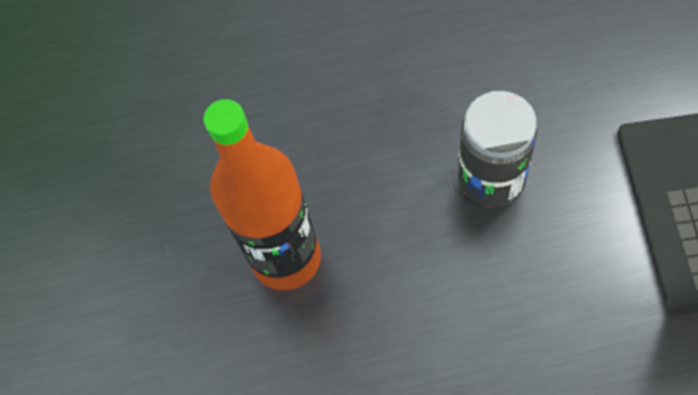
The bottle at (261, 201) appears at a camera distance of 28 inches.
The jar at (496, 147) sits 32 inches from the camera.
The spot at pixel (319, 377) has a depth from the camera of 34 inches.
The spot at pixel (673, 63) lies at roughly 38 inches from the camera.
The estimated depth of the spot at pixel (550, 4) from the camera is 40 inches.
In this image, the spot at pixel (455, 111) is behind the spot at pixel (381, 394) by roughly 5 inches.
